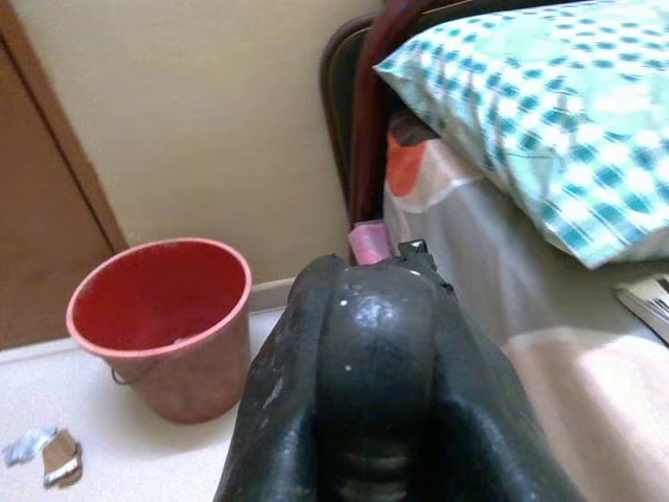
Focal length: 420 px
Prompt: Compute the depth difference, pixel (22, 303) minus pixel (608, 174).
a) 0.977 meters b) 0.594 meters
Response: b

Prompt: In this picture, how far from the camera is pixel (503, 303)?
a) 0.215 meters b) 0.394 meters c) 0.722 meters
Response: b

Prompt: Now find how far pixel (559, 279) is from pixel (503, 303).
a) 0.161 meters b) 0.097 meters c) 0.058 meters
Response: c

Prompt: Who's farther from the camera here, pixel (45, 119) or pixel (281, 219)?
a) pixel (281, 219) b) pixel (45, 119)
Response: a

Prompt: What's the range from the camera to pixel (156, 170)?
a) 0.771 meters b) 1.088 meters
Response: a

